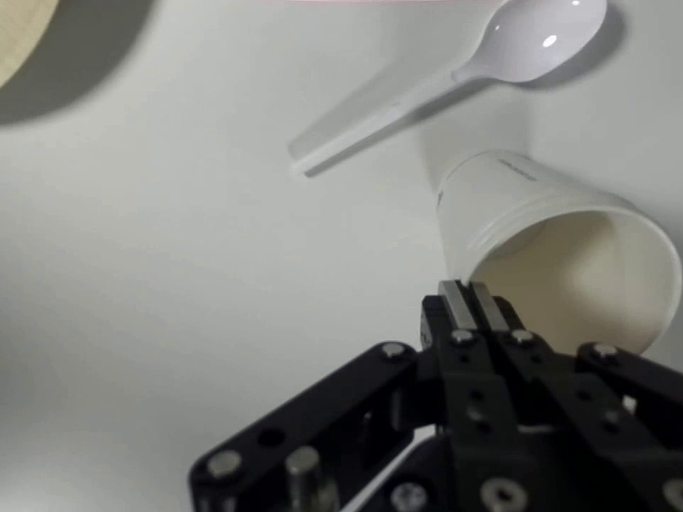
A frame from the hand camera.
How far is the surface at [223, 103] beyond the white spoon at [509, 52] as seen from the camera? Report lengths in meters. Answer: Around 0.036 m.
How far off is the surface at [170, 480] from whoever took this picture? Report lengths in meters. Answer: Around 0.363 m.
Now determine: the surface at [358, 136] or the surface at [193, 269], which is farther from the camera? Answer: The surface at [193, 269].
